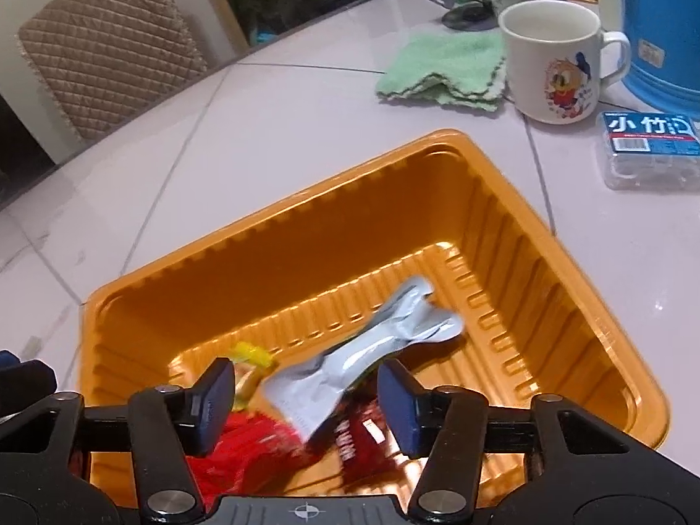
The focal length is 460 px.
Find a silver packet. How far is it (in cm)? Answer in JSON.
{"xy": [369, 350], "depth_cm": 24.3}
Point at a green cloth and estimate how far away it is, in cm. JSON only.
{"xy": [443, 72], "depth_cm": 38.1}
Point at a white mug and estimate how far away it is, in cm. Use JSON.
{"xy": [555, 66], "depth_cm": 28.4}
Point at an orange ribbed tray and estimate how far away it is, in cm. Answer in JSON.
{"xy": [283, 214], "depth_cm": 28.0}
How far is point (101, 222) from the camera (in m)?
0.49
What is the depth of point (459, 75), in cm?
37.8
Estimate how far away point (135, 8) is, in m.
1.02
